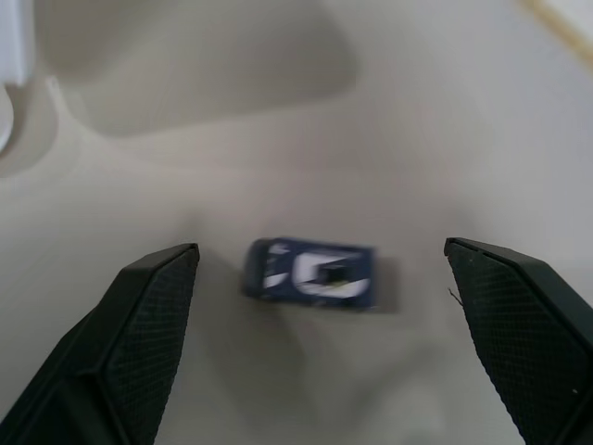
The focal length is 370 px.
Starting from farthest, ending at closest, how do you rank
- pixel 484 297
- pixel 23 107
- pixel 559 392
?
pixel 23 107, pixel 484 297, pixel 559 392

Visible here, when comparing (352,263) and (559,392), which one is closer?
(559,392)

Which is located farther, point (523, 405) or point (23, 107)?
point (23, 107)

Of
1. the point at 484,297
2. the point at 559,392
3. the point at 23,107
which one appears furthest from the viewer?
the point at 23,107

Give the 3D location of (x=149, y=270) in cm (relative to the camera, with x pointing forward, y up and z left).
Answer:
(7.3, -1.0, 2.8)

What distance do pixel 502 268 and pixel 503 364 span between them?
0.020 metres

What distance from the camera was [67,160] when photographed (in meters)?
0.108

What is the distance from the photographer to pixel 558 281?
0.226 ft

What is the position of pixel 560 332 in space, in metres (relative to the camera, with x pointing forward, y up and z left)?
(0.060, -0.018, -0.045)

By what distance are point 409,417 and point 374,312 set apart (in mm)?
26

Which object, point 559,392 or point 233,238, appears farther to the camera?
point 233,238

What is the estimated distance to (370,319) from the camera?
96mm

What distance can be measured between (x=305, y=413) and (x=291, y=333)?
0.019 meters

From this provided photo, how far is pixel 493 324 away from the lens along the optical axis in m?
0.080

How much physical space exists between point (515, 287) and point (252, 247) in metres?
0.063

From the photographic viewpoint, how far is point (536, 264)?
0.073 meters

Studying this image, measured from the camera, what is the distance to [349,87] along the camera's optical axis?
12.7 centimetres

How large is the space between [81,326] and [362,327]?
6.5cm

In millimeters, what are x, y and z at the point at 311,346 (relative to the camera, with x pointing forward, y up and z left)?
(94, -32, -5)

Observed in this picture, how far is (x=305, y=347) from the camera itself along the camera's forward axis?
0.309 feet

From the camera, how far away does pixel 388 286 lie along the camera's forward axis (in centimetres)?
9.9

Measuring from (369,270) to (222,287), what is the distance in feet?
0.127

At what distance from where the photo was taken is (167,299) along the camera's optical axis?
0.079 m
